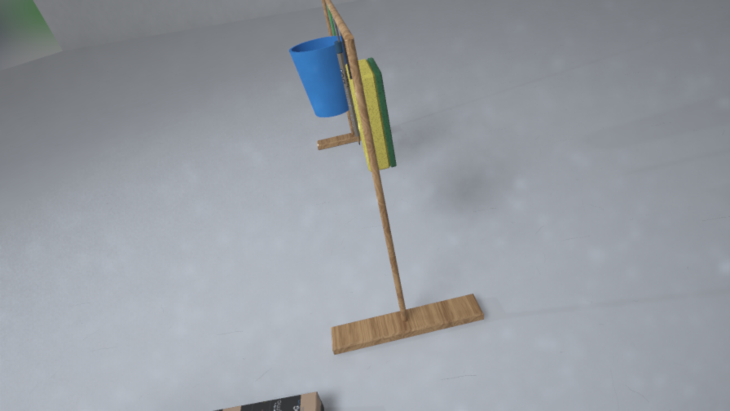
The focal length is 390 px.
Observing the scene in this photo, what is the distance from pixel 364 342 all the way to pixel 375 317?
31mm

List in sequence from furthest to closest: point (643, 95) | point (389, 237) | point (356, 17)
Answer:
point (356, 17), point (643, 95), point (389, 237)

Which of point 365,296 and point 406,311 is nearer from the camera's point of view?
point 406,311

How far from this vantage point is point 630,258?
1.448 ft

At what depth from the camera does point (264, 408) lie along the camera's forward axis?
344 millimetres

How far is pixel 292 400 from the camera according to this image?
0.346m

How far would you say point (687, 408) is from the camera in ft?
1.009

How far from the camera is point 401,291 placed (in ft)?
1.273

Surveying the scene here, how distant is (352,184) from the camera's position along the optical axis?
69.4 centimetres

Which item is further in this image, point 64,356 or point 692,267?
point 64,356

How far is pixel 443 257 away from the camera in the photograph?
49.9 centimetres

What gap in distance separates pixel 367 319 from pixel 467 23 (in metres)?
1.510

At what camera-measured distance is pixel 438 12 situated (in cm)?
190.7

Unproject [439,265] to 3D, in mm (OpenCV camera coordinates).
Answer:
(93, 75, 488)

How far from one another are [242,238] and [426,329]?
343 mm

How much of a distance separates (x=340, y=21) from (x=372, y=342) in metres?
0.303

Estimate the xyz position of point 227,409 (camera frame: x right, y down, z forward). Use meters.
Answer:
(-0.123, 0.182, 0.350)
